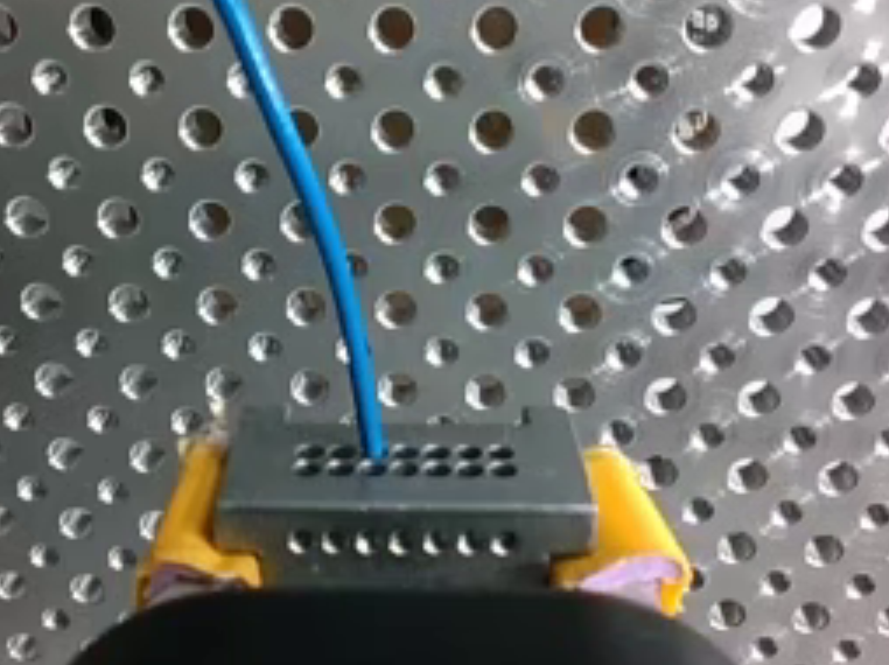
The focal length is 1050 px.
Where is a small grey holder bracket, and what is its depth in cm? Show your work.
Position in the image: (456, 512)
Opposite edges: (218, 498), (589, 498)
Apparent span = 589 − 218 = 371 px
True span ≈ 4.0 cm
Distance from the camera = focal length × true span / apparent span = 1050 × 4.0 / 371 = 11.3 cm
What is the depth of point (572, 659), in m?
0.08
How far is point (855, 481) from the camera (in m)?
0.24
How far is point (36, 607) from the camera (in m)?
0.28
